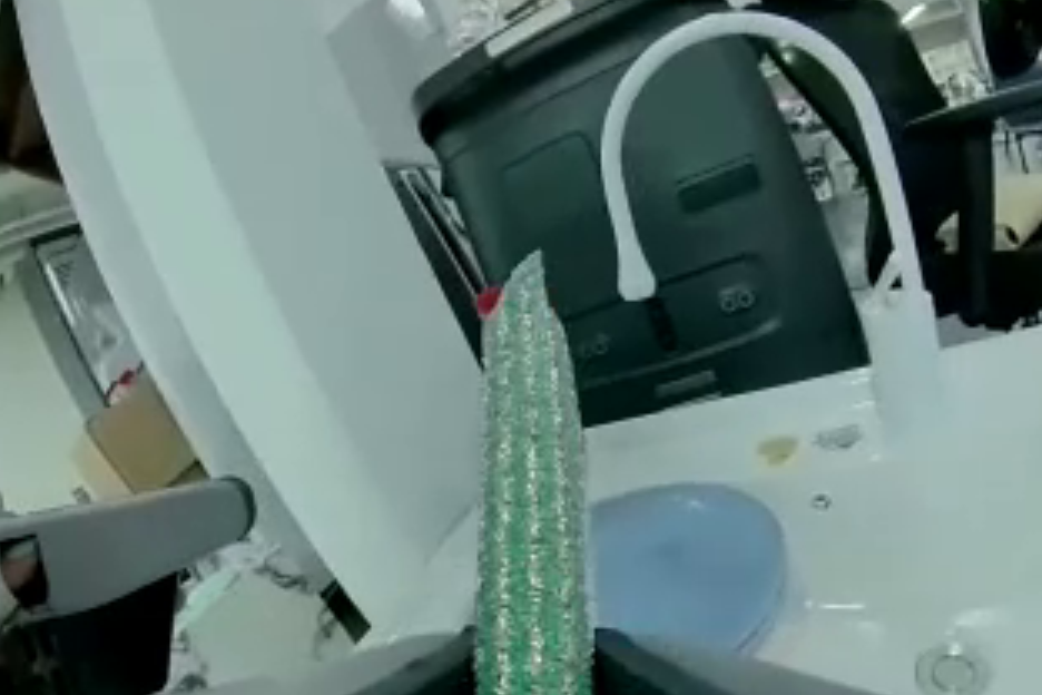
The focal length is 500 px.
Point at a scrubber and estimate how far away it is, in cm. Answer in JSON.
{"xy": [536, 593], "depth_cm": 9.4}
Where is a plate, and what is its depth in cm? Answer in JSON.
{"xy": [669, 563], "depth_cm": 39.3}
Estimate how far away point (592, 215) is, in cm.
72.2
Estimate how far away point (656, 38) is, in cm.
61.2
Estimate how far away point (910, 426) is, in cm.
36.2
